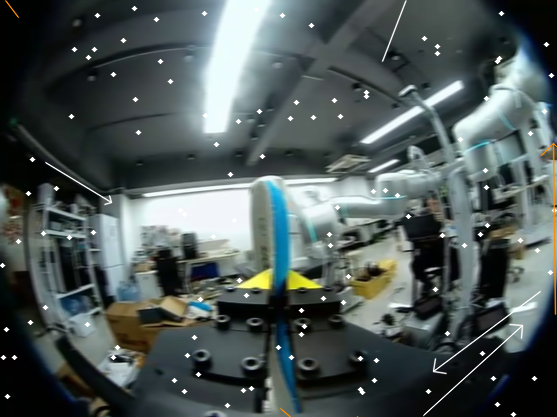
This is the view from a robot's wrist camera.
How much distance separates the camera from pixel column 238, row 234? 15.6 ft
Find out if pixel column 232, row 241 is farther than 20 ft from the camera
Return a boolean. false
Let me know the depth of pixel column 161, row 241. 13.3 ft
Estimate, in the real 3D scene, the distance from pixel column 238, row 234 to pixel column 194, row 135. 9.0 ft
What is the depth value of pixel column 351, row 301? 5.9 ft
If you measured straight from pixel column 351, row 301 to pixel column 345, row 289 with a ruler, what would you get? 0.6 ft
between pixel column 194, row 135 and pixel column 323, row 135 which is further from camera pixel column 323, row 135
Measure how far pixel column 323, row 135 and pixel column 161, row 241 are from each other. 16.7 ft
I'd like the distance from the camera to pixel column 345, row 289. 5.9 ft
